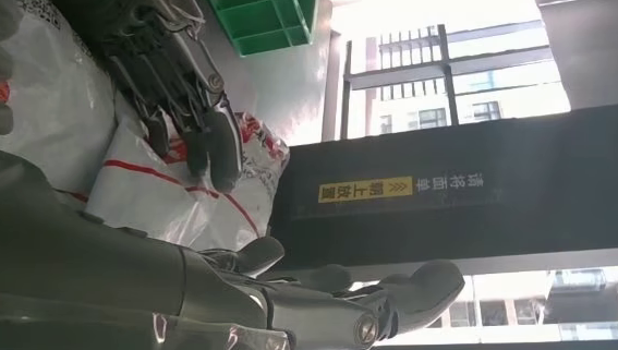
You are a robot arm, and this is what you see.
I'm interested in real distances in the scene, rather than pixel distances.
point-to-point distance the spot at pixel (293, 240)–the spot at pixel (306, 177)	2.8 inches
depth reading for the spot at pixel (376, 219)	16.8 inches
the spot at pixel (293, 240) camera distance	17.4 inches
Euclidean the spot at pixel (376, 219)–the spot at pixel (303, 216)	2.8 inches
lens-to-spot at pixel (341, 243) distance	16.7 inches
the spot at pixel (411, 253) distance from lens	15.7 inches
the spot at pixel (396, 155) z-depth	18.1 inches
